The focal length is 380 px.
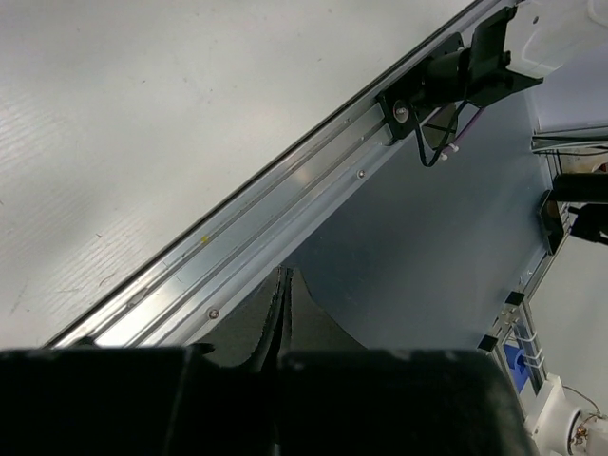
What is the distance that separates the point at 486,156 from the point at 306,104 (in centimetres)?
39.2

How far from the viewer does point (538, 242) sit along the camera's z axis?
800mm

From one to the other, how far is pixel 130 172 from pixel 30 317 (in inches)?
5.29

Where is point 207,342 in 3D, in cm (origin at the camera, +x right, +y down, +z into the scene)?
(-2.0, 2.3, 7.8)

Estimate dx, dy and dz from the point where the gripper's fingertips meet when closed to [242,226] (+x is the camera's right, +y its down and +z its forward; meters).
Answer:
(-0.055, -0.023, 0.229)

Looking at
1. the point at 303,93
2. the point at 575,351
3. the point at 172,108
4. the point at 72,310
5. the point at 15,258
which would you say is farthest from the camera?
the point at 575,351

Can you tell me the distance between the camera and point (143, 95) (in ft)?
1.020

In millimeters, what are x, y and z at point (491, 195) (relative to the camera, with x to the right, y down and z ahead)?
(339, -66, 664)

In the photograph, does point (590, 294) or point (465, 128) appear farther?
point (590, 294)

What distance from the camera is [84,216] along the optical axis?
0.294 m

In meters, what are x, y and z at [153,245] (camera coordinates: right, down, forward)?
(-0.131, 0.012, 0.329)

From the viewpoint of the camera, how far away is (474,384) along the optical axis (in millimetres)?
31

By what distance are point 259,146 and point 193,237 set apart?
4.47 inches

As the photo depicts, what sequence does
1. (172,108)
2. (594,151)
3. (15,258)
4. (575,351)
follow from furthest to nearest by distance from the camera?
1. (575,351)
2. (594,151)
3. (172,108)
4. (15,258)

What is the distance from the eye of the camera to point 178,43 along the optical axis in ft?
1.058

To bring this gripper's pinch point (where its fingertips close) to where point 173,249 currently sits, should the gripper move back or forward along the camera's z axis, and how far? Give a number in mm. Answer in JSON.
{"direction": "forward", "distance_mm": 190}

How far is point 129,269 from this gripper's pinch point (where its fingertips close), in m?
0.222

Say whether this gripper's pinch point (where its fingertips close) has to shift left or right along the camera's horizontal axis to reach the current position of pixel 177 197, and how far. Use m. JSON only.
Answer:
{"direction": "left", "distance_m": 0.108}

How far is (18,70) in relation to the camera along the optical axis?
0.261 metres

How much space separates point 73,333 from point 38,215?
9.8cm

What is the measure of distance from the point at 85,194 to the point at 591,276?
2.875m

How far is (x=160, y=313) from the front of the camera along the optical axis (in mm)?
337

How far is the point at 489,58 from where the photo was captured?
41.2 centimetres

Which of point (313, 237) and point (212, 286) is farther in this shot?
point (313, 237)

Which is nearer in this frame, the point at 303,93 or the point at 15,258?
the point at 15,258

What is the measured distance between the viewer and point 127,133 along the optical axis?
12.08 inches

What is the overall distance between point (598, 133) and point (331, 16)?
55.7 cm
